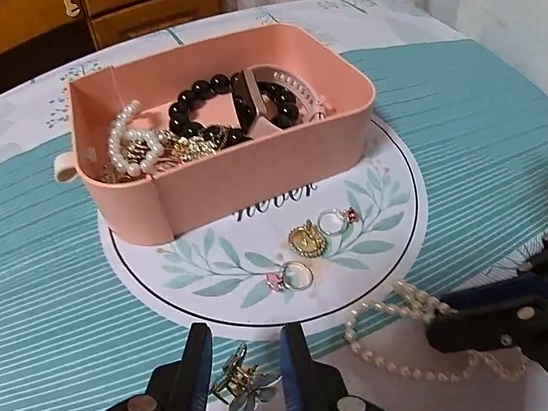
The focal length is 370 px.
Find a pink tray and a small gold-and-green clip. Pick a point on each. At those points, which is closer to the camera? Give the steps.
Pink tray: pixel (260, 177), depth ≈ 19.5 cm
Small gold-and-green clip: pixel (242, 382), depth ≈ 15.5 cm
Comparison: 15.5 < 19.5
Answer: small gold-and-green clip
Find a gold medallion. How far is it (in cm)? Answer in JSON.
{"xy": [307, 240], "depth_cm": 19.3}
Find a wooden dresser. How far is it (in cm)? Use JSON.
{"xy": [30, 13], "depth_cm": 63.9}
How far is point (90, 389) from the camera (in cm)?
15.9
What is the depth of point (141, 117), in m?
0.27
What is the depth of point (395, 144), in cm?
23.3
